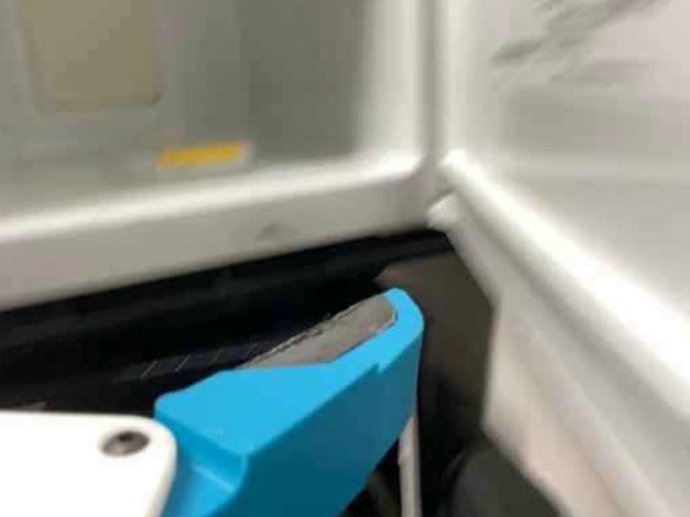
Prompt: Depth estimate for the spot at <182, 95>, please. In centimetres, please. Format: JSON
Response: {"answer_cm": 52.2}

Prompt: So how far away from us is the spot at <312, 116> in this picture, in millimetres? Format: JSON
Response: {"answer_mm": 447}

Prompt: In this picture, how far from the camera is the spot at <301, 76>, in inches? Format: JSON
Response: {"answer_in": 17.9}

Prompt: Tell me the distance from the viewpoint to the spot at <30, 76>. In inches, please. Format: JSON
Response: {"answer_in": 18.4}

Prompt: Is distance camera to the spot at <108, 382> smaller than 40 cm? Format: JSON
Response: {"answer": true}

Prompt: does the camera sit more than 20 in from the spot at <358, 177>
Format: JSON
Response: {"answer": false}

